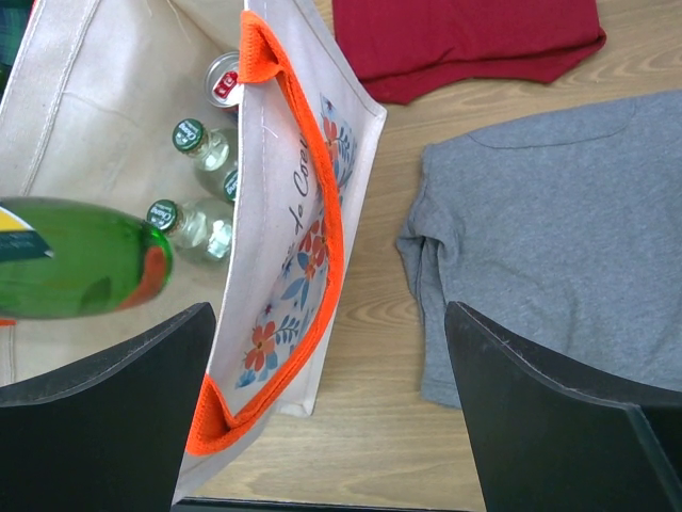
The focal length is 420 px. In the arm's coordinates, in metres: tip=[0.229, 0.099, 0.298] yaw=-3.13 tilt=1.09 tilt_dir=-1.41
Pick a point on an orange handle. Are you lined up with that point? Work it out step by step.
Orange handle: at (216, 431)
Going straight down, the gripper lands at: (415, 331)
Offset right in the picture ≈ -0.077 m
Offset up in the picture ≈ -0.054 m
Picture right, in the arm's axes = (cos(yaw), sin(yaw)) = (cos(-3.13), sin(-3.13)) = (-1.000, -0.012)
Picture up, in the arm's axes = (-sin(yaw), cos(yaw)) = (0.012, -1.000)
Move = offset right × picture right + offset up × picture up = -0.077 × (-1.000, -0.012) + (-0.054) × (0.012, -1.000) = (0.076, 0.055) m
Goal = tip + move = (0.229, 0.099) + (0.076, 0.055) = (0.305, 0.154) m
Distance to move = √(0.076² + 0.055²) = 0.094 m
Lined up (within 0.02 m)? 0.094 ≥ 0.02, so no
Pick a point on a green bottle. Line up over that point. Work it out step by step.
Green bottle: at (75, 258)
Going straight down, the gripper lands at: (415, 331)
Offset right in the picture ≈ -0.143 m
Offset up in the picture ≈ 0.033 m
Picture right, in the arm's axes = (cos(yaw), sin(yaw)) = (cos(-3.13), sin(-3.13)) = (-1.000, -0.012)
Picture up, in the arm's axes = (-sin(yaw), cos(yaw)) = (0.012, -1.000)
Move = offset right × picture right + offset up × picture up = -0.143 × (-1.000, -0.012) + 0.033 × (0.012, -1.000) = (0.143, -0.031) m
Goal = tip + move = (0.229, 0.099) + (0.143, -0.031) = (0.372, 0.068) m
Distance to move = √(0.143² + (-0.031)²) = 0.146 m
Already lined up (within 0.02 m)? 0.146 ≥ 0.02, so no
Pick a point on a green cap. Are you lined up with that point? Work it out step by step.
Green cap: at (188, 133)
Going straight down, the gripper lands at: (415, 331)
Offset right in the picture ≈ -0.148 m
Offset up in the picture ≈ 0.147 m
Picture right, in the arm's axes = (cos(yaw), sin(yaw)) = (cos(-3.13), sin(-3.13)) = (-1.000, -0.012)
Picture up, in the arm's axes = (-sin(yaw), cos(yaw)) = (0.012, -1.000)
Move = offset right × picture right + offset up × picture up = -0.148 × (-1.000, -0.012) + 0.147 × (0.012, -1.000) = (0.150, -0.145) m
Goal = tip + move = (0.229, 0.099) + (0.150, -0.145) = (0.379, -0.046) m
Distance to move = √(0.150² + (-0.145)²) = 0.209 m
Lined up (within 0.02 m)? 0.209 ≥ 0.02, so no
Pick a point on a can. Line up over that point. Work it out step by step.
Can: at (224, 91)
Going straight down, the gripper lands at: (415, 331)
Offset right in the picture ≈ -0.141 m
Offset up in the picture ≈ 0.203 m
Picture right, in the arm's axes = (cos(yaw), sin(yaw)) = (cos(-3.13), sin(-3.13)) = (-1.000, -0.012)
Picture up, in the arm's axes = (-sin(yaw), cos(yaw)) = (0.012, -1.000)
Move = offset right × picture right + offset up × picture up = -0.141 × (-1.000, -0.012) + 0.203 × (0.012, -1.000) = (0.143, -0.201) m
Goal = tip + move = (0.229, 0.099) + (0.143, -0.201) = (0.372, -0.102) m
Distance to move = √(0.143² + (-0.201)²) = 0.247 m
Already lined up (within 0.02 m)? 0.247 ≥ 0.02, so no
